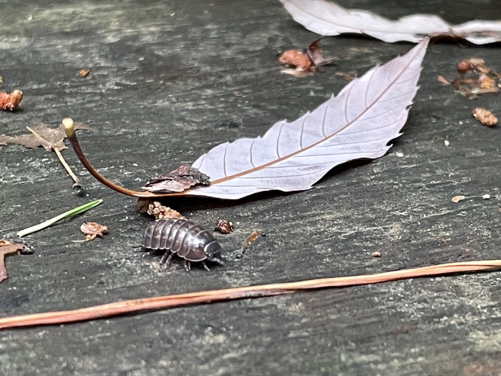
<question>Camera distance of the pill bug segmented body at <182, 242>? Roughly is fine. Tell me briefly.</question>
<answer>Roughly 11 cm.</answer>
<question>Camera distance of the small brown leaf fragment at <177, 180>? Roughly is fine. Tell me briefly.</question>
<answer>Roughly 11 cm.</answer>
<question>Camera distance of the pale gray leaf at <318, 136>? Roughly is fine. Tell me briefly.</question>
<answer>Roughly 12 cm.</answer>
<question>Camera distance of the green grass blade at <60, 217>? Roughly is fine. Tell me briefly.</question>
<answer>Roughly 11 cm.</answer>
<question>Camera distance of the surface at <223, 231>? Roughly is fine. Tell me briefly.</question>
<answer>Roughly 11 cm.</answer>
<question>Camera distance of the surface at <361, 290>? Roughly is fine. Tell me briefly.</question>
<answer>Roughly 10 cm.</answer>
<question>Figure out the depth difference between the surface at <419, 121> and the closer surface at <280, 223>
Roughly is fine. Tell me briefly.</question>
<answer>About 2 cm.</answer>
